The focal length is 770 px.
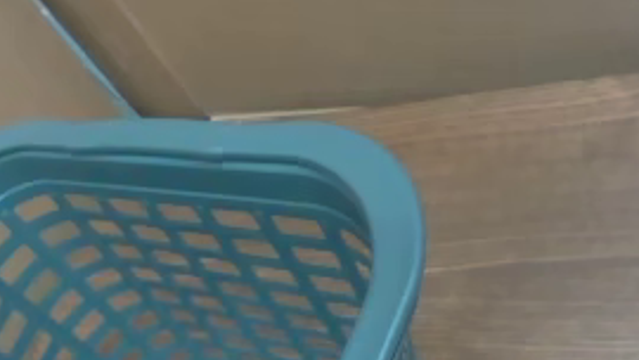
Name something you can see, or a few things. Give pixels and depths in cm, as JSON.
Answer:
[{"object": "teal basket", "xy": [396, 249], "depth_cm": 25.7}]

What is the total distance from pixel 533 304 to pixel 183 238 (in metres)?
0.256

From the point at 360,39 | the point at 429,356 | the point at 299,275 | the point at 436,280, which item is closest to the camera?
the point at 299,275

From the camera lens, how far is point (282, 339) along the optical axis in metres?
0.451

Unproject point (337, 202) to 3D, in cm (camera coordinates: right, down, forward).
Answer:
(0.6, 0.9, 30.4)

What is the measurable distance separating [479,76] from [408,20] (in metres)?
0.081

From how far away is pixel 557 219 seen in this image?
57.0cm

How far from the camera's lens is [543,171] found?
1.968ft

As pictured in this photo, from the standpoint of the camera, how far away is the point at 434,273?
1.905 ft

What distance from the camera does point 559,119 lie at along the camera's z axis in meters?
0.624

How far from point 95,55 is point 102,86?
0.046m

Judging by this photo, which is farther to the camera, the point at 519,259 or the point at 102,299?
the point at 519,259

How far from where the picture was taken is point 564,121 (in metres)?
0.621

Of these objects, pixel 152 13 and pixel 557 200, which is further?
pixel 152 13

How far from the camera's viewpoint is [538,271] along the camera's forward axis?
55.0 cm

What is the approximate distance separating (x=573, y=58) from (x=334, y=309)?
1.191ft

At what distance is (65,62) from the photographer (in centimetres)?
80.8

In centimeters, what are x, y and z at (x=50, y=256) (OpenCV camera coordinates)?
(-16.5, 4.7, 45.5)
